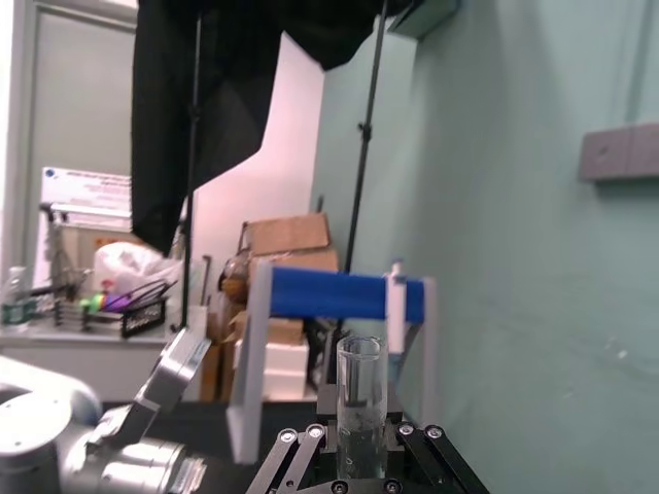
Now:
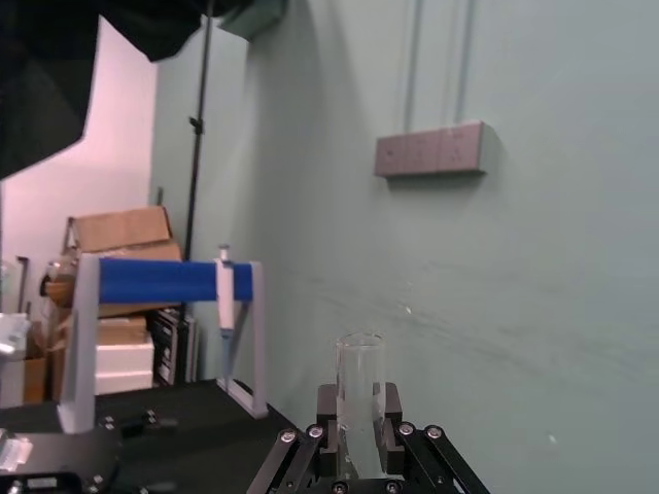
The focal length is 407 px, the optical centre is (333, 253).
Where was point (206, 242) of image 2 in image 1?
[363, 250]
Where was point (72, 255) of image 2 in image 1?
[244, 257]
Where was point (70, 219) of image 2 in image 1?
[244, 224]
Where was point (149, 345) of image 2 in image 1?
[305, 347]
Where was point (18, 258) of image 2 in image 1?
[203, 257]
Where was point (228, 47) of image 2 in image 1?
[395, 49]
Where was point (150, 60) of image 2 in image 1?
[324, 69]
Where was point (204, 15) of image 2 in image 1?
[378, 18]
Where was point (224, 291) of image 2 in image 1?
[395, 311]
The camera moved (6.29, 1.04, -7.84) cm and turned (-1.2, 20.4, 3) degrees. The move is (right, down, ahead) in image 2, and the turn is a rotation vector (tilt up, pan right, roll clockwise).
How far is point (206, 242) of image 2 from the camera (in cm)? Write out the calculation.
In image 1: (363, 250)
Lens distortion: small
With the camera's turn undone = (363, 250) rotated by (1.2, -20.4, -3) degrees = (214, 243)
Disparity in x = 214 - 206 = 8 px, too small to triangulate
Depth: about 179.3 cm
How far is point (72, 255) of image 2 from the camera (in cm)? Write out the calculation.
In image 1: (244, 257)
Lens distortion: small
With the camera's turn undone = (244, 257) rotated by (1.2, -20.4, -3) degrees = (72, 258)
Disparity in y = 258 - 255 = 3 px, too small to triangulate
Depth: about 185.1 cm
